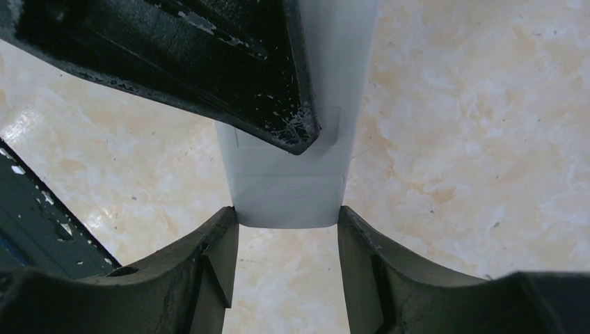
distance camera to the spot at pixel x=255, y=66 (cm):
8.1
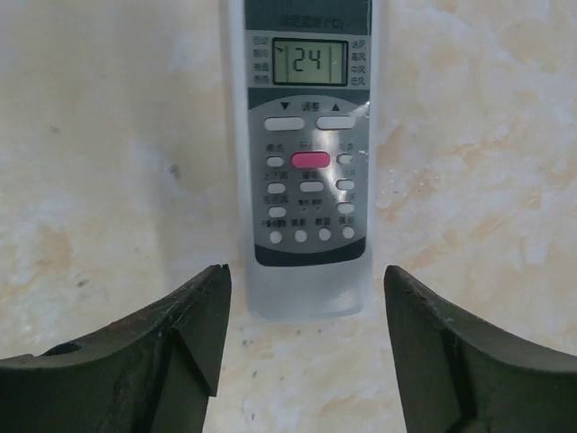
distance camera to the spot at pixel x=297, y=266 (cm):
15.6
